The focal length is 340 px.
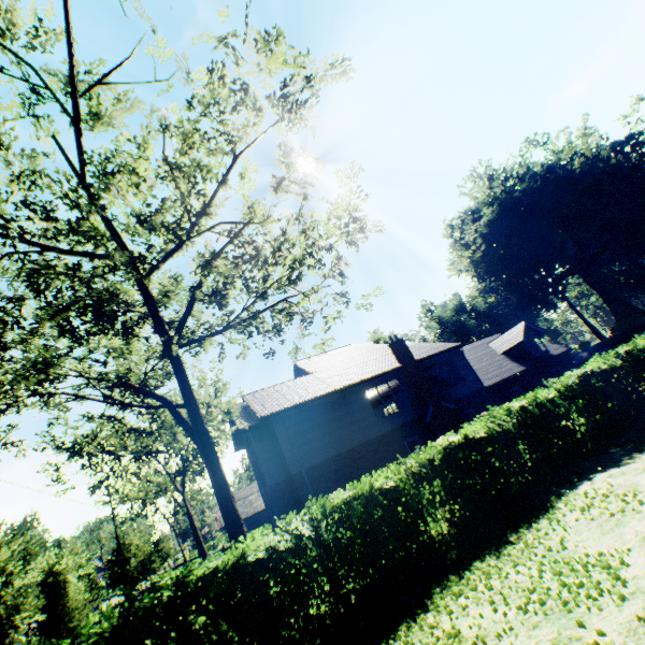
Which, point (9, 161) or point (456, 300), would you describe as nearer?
point (9, 161)

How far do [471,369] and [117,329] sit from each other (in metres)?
23.0

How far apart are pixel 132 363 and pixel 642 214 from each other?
5831cm

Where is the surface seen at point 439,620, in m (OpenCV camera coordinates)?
(2.04, 5.24, 5.99)

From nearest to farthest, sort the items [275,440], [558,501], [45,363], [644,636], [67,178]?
[644,636]
[67,178]
[558,501]
[45,363]
[275,440]

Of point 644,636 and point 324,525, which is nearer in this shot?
point 644,636

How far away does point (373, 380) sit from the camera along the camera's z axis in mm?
22538

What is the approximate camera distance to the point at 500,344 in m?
30.6

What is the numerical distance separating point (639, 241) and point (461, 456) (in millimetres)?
55018

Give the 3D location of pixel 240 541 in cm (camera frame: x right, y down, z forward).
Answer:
(-228, 605, 931)

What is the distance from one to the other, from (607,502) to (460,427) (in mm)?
15046

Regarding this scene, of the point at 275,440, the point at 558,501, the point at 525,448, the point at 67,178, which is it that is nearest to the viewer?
the point at 67,178

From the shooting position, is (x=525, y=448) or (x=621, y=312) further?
(x=621, y=312)

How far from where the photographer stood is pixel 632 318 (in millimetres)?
39769

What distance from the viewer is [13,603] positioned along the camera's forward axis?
10.8m

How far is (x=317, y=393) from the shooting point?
20.8m

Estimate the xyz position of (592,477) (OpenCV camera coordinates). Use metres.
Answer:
(7.14, 4.13, 9.21)

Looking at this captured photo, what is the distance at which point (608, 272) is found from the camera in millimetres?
59739

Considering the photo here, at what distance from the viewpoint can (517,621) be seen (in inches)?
200

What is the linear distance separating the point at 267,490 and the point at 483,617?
15641 millimetres

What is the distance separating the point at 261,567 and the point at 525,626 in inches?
207

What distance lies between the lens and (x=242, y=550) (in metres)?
7.89

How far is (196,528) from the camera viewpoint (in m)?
36.1
